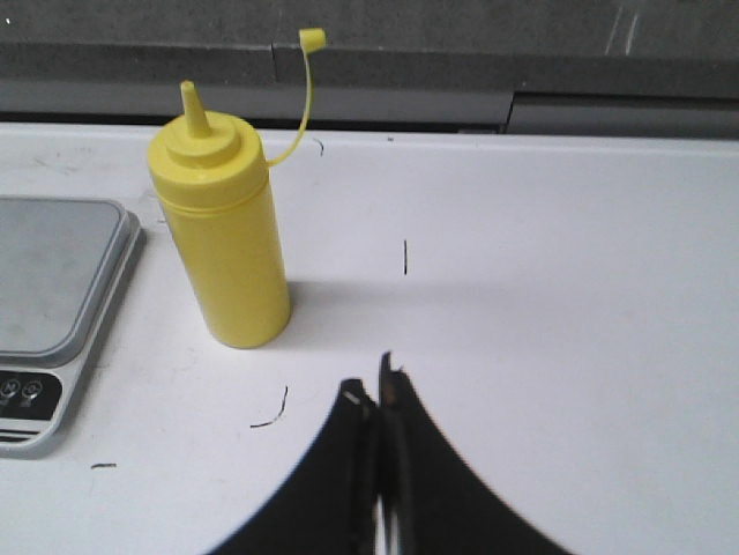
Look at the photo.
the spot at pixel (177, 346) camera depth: 0.412 m.
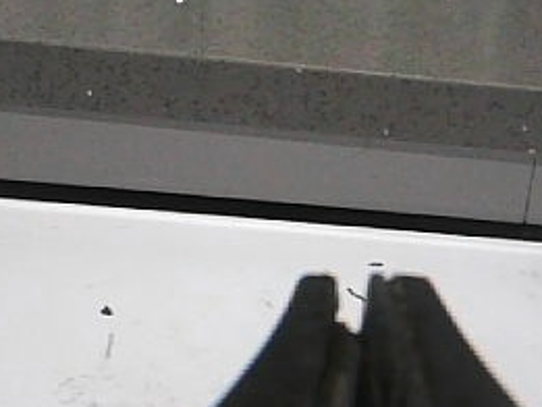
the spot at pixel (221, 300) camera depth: 0.518 m.
